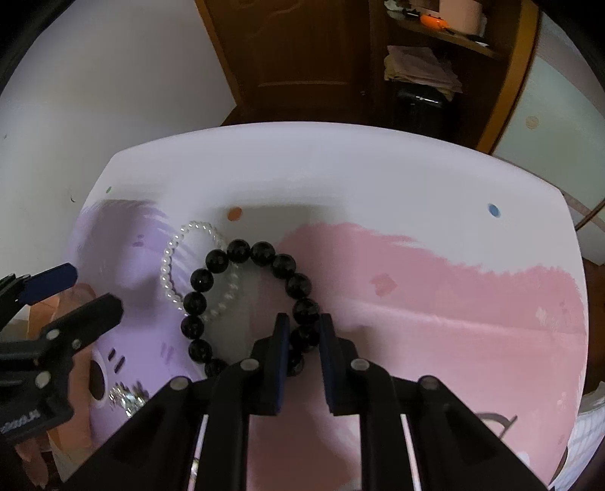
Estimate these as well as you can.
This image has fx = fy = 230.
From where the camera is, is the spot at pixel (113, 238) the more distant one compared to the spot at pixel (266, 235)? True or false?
True
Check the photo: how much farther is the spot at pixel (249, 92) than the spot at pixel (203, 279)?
Approximately 1.026 metres
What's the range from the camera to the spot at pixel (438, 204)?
Approximately 0.153 metres
